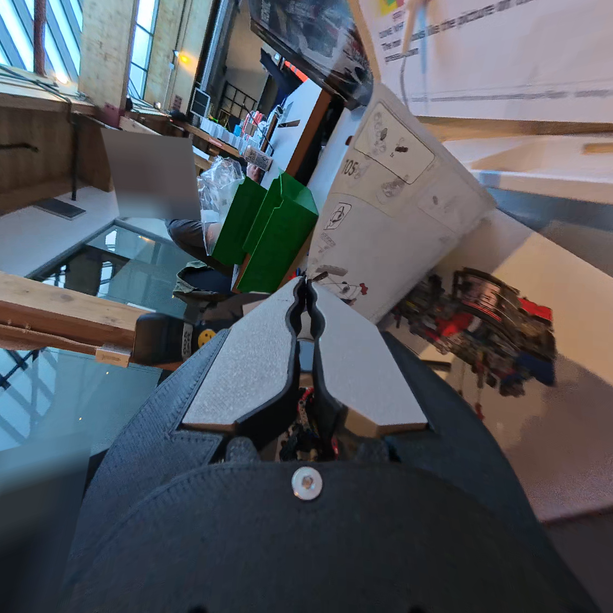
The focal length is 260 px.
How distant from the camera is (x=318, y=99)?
673mm

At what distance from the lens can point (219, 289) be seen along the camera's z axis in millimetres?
1675

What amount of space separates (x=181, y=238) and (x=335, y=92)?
1.132 m

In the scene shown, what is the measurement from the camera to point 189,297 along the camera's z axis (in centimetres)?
158.9

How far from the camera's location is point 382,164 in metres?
0.130

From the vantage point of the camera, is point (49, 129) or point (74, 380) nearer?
point (74, 380)

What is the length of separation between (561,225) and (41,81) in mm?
5864

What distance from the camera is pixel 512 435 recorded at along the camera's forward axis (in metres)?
0.160

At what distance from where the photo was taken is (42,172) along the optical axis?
12.706 ft

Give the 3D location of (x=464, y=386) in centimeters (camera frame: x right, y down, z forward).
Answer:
(11.9, 6.0, 19.4)

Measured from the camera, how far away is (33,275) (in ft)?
8.967

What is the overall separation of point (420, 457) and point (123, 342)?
4.183 feet

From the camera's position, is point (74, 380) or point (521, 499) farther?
point (74, 380)

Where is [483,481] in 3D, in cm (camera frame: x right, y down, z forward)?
(3.7, 3.7, 5.4)

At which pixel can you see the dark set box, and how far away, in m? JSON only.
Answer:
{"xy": [315, 33], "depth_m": 0.354}

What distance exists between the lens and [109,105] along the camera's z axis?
13.790ft

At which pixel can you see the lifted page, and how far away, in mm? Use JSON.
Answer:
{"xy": [398, 215], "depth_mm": 150}

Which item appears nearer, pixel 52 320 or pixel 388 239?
pixel 388 239

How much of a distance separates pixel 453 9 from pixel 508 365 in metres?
0.202

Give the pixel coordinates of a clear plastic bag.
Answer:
(219, 179)
